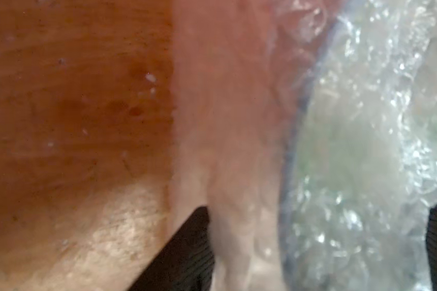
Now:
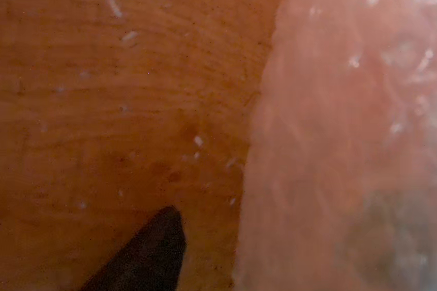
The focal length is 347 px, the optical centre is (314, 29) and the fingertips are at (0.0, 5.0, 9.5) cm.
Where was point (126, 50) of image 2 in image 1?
[46, 9]
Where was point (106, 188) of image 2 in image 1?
[68, 128]
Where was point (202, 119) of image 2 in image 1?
[148, 58]
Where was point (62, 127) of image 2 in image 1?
[7, 85]
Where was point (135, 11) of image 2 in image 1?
out of view
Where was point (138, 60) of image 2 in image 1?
[62, 16]
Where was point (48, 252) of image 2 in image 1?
[32, 182]
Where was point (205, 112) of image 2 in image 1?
[151, 51]
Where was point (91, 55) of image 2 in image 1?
[12, 20]
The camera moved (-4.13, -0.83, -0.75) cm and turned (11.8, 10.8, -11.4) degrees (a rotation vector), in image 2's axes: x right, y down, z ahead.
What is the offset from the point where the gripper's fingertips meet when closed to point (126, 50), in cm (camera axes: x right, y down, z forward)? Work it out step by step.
In image 1: (46, 9)
Lens distortion: small
With the camera's turn undone = (46, 9) rotated by (-11.8, -10.8, 11.4) degrees = (-71, 14)
Shift in x = -71 − 126 = -197 px
Pixels from centre = -71 − 314 = -385 px
Depth = (focal length × move right − pixels from centre × move ahead) / shift = (347 × (-4.13) − (-385) × (-0.75)) / (-197) = (-1433.11 − 288.75) / (-197) = -1721.86 / (-197) = 8.7 cm
Right of the camera = (x − centre x) × depth / focal length = (126 − 314) × 8.7 / 347 = -4.7 cm
Down from the camera = (y − centre y) × depth / focal length = (50 − 29) × 8.7 / 347 = 0.5 cm
Offset = (right, down, depth) − fingertips = (-4.7, 0.5, 8.7) − (0.0, 5.0, 9.5) = (-4.7, -4.5, -0.8) cm
Between the fingers? no
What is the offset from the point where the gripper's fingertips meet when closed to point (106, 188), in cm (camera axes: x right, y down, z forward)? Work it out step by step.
In image 1: (68, 128)
Lens distortion: small
With the camera's turn undone = (68, 128) rotated by (-11.8, -10.8, 11.4) degrees = (-102, 164)
Shift in x = -102 − 106 = -208 px
Pixels from centre = -102 − 314 = -416 px
Depth = (focal length × move right − pixels from centre × move ahead) / shift = (347 × (-4.13) − (-416) × (-0.75)) / (-208) = (-1433.11 − 312) / (-208) = -1745.11 / (-208) = 8.4 cm
Right of the camera ≈ -5.0 cm
Down from the camera ≈ 3.6 cm
Offset = (right, down, depth) − fingertips = (-5.0, 3.6, 8.4) − (0.0, 5.0, 9.5) = (-5.0, -1.4, -1.1) cm
Between the fingers? no
